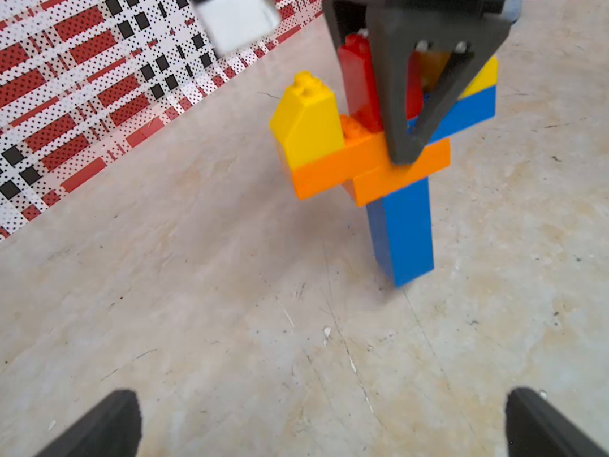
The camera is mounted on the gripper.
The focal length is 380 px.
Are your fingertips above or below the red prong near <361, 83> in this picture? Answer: below
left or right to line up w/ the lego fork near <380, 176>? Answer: right
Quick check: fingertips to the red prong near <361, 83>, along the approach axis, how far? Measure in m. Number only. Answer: 0.142
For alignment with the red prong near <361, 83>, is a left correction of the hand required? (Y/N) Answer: N
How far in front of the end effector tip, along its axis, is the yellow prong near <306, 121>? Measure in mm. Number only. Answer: 120
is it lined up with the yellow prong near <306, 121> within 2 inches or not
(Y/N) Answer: Y
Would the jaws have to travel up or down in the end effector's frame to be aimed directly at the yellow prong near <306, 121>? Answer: up
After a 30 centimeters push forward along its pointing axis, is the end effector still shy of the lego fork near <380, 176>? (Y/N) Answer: N
